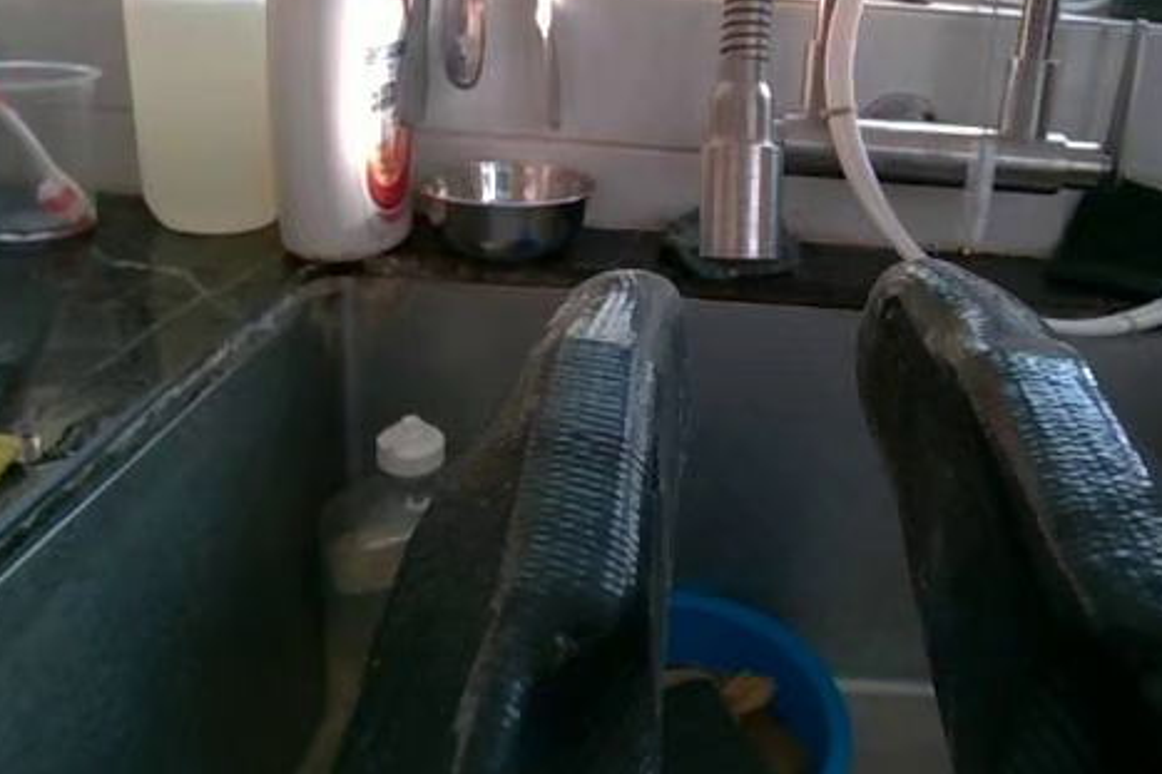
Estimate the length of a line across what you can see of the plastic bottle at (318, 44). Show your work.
Actual size ≈ 5.8 cm
Edges: (267, 45), (401, 43)
Apparent size = √((401 − 267)² + (45 − 43)²) = 134 px
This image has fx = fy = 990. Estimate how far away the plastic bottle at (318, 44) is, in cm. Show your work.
Depth = focal length × actual size ÷ apparent size = 990 × 5.8 ÷ 134 = 42.9 cm
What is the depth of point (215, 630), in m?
0.350
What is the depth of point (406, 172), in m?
0.477
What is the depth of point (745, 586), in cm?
51.2
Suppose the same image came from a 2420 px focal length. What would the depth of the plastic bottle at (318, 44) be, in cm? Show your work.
Depth = focal length × actual size ÷ apparent size = 2420 × 5.8 ÷ 134 = 104.7 cm
